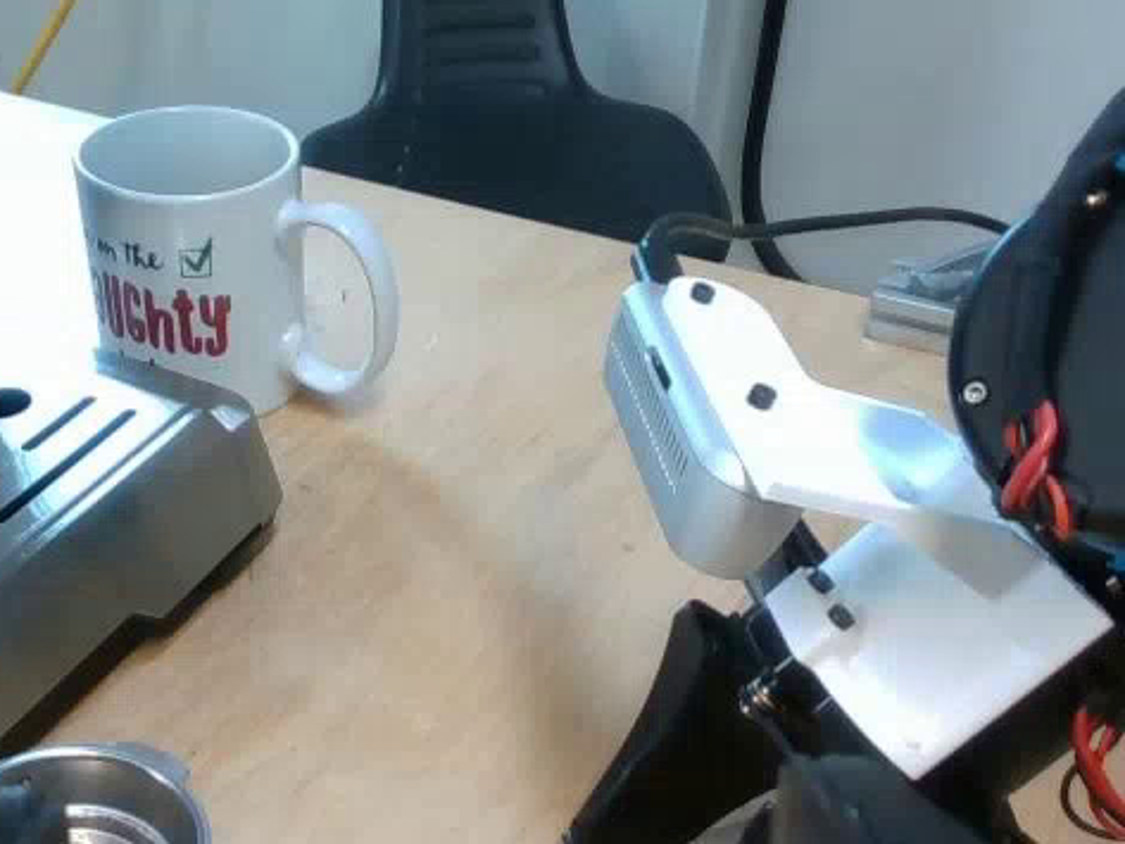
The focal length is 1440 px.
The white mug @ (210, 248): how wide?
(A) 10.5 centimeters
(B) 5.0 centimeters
(A) 10.5 centimeters
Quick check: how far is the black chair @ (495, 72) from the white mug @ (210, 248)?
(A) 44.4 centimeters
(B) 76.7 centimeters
(B) 76.7 centimeters
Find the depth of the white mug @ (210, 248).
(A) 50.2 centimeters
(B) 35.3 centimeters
(A) 50.2 centimeters
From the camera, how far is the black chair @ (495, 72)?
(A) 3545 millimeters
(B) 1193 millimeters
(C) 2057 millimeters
(B) 1193 millimeters
